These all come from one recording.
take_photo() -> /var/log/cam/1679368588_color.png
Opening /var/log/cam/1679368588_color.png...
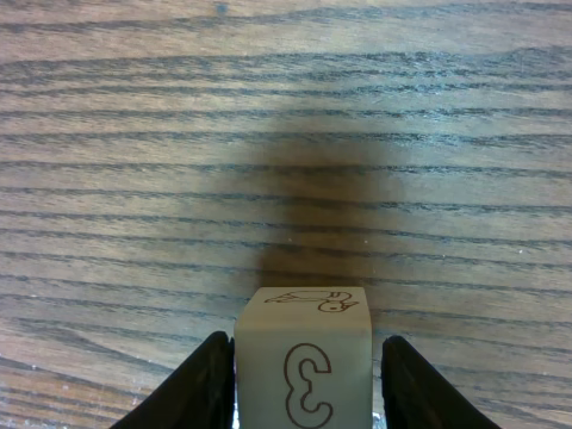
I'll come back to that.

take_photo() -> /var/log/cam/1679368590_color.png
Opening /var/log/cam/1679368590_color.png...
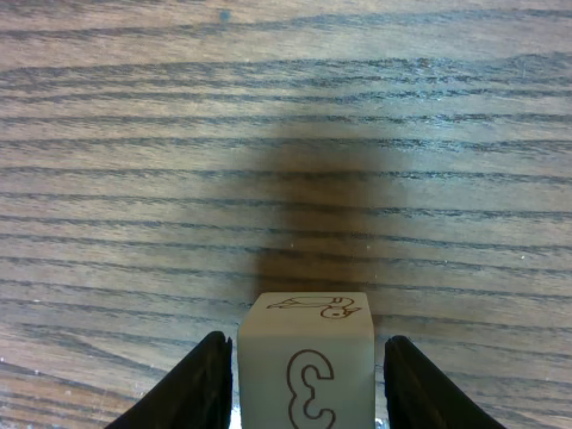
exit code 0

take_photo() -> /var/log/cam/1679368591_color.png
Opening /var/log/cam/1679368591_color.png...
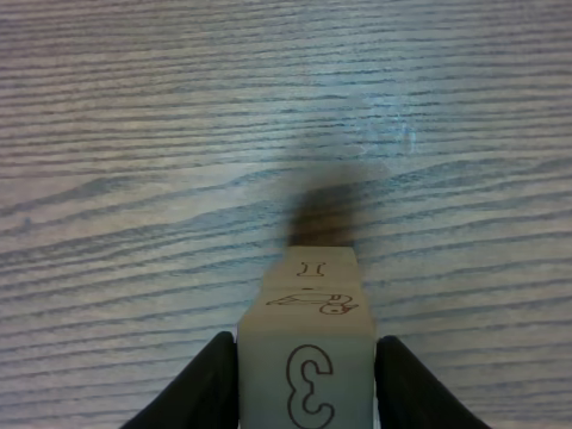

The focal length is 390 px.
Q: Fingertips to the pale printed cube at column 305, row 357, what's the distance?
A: 1.1 centimetres
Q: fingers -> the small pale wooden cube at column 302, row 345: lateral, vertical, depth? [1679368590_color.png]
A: 0.3 centimetres to the left; 1.3 centimetres up; 1.1 centimetres back
